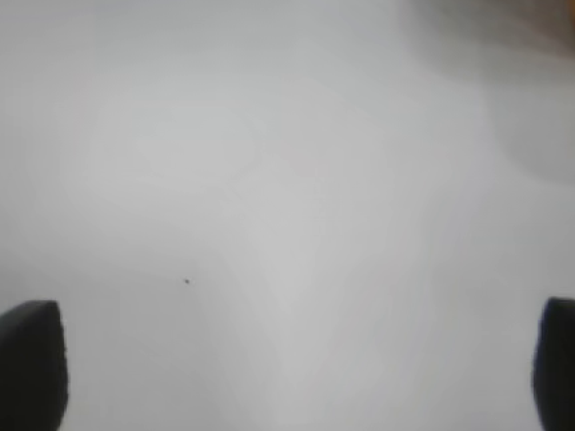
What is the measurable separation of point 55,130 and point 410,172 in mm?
173

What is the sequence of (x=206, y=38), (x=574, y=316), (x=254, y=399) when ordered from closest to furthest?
(x=574, y=316) < (x=254, y=399) < (x=206, y=38)

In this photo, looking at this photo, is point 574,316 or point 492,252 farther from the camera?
point 492,252

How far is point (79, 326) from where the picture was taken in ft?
1.01

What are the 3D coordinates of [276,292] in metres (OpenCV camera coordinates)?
(-0.005, 0.035, 0.316)

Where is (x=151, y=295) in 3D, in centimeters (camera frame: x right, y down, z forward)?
(-6.1, 3.6, 31.4)

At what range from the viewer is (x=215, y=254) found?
32.1 centimetres

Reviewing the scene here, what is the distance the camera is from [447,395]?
12.08 inches

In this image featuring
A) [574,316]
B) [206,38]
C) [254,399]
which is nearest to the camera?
[574,316]

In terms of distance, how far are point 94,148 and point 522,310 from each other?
0.710 ft

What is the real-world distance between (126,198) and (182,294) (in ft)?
0.18

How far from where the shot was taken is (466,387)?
1.009 feet

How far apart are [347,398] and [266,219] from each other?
0.294 ft

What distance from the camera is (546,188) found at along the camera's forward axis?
1.107ft

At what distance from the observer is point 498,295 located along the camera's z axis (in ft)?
1.05

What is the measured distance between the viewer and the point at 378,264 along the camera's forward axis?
0.32 meters

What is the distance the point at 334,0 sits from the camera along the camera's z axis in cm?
36.7

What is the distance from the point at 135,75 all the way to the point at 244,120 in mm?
60

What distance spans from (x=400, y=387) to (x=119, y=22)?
229mm

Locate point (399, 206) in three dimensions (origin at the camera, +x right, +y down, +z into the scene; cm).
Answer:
(5.4, -0.5, 33.1)

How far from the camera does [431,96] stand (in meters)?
0.35

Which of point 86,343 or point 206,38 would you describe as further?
point 206,38

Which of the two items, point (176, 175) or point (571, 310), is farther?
point (176, 175)
